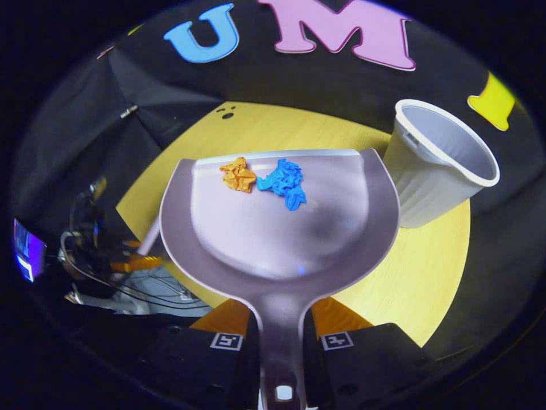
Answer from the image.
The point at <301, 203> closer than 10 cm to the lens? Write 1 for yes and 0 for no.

0

